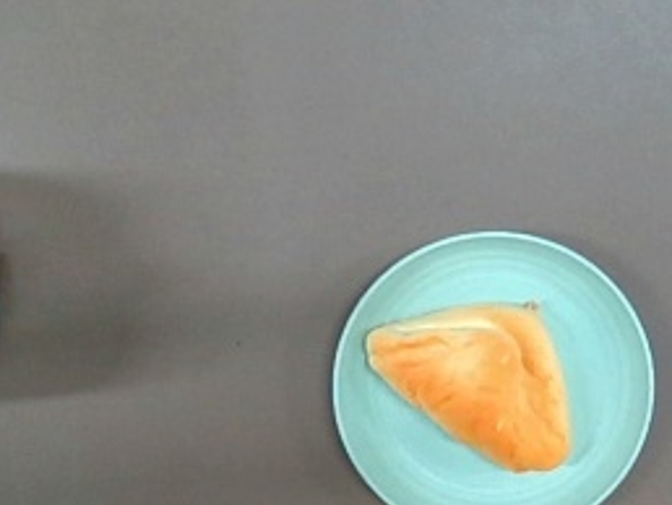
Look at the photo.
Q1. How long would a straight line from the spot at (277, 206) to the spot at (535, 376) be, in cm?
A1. 19.2 cm.

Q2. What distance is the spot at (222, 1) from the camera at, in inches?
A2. 25.0 in.

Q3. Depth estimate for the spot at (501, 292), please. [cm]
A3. 61.8 cm.

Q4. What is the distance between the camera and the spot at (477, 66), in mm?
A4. 615 mm.

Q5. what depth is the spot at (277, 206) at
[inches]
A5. 25.3 in.

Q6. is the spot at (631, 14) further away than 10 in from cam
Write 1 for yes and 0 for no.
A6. 1

